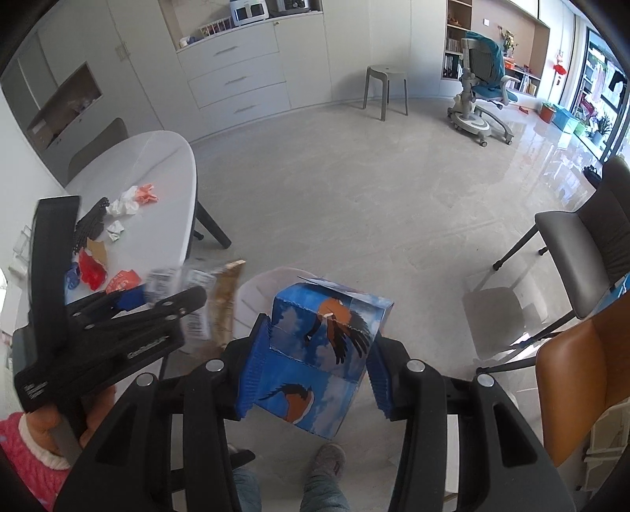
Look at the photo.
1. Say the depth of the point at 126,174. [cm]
48.3 cm.
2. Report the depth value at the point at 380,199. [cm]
Close to 130.1 cm.
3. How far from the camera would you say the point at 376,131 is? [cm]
It's roughly 165.9 cm from the lens.
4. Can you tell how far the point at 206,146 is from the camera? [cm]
Somewhere near 186.6 cm.
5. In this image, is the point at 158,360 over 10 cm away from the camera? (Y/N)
Y
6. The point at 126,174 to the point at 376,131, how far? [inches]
Roughly 67.6 in.
